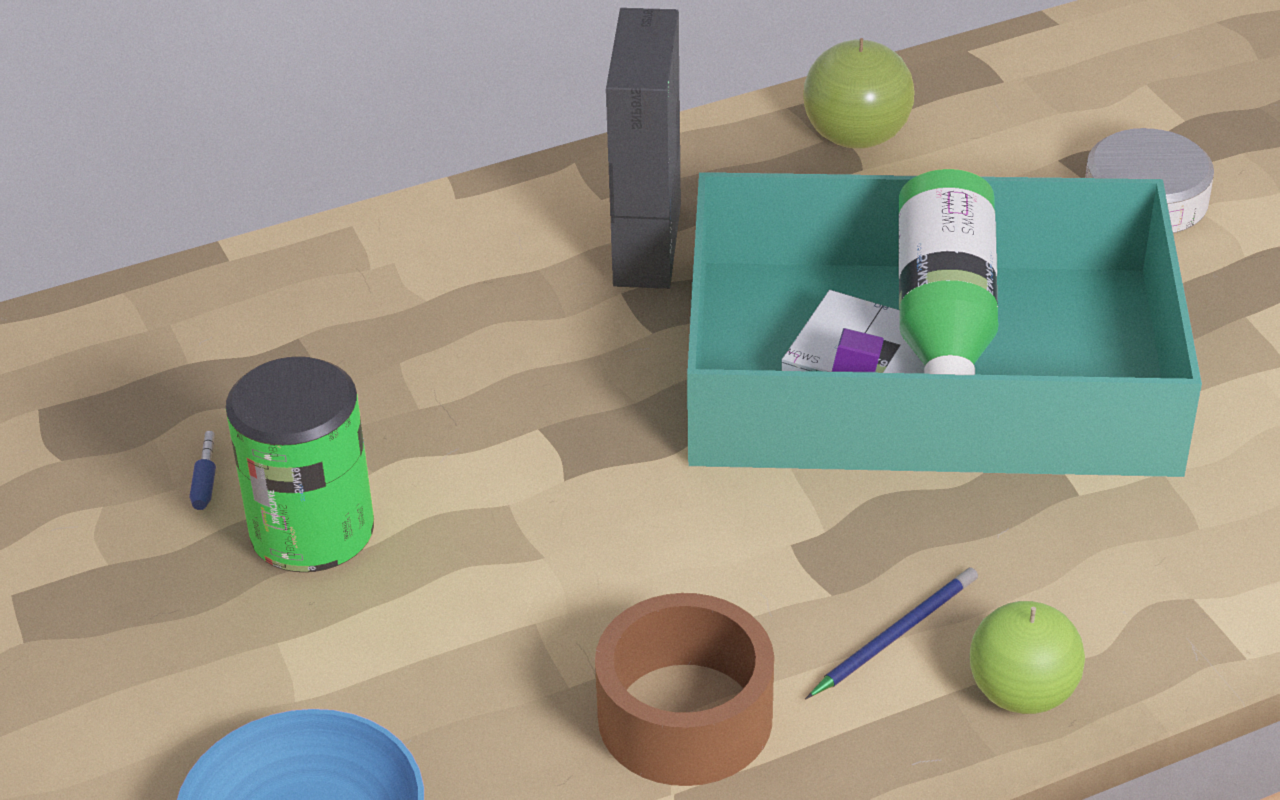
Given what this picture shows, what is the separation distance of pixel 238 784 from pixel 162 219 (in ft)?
5.006

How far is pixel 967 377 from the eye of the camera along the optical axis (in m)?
1.365

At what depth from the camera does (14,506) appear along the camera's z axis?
1408 mm

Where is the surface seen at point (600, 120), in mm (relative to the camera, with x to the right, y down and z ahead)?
(-47, -335, 2792)

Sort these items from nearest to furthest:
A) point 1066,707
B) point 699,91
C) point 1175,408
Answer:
point 1066,707
point 1175,408
point 699,91

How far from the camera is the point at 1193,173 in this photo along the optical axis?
1576 mm

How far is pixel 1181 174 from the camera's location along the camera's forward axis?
1575mm

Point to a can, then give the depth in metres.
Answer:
(301, 463), 1.299 metres

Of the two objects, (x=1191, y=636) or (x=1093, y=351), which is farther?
(x=1093, y=351)

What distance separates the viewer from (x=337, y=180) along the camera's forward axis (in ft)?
8.902

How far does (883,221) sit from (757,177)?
0.090 meters

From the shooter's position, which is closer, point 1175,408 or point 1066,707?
point 1066,707

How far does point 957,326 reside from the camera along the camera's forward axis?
1397mm

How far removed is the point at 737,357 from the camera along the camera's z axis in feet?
4.897

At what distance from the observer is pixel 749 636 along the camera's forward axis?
125.3 centimetres

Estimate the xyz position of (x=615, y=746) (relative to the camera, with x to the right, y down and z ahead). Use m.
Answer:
(-0.013, 0.185, 1.245)

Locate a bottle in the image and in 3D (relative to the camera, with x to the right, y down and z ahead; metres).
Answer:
[947,269], at (0.186, -0.079, 1.410)

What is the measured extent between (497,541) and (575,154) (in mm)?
390

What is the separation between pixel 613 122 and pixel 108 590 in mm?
423
